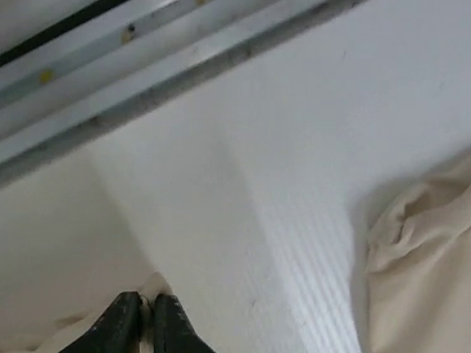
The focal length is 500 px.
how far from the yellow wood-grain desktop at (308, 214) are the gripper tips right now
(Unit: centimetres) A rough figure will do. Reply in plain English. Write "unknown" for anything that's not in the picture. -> unknown
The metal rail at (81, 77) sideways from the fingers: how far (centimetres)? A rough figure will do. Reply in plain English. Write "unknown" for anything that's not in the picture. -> Should be 4 centimetres left.
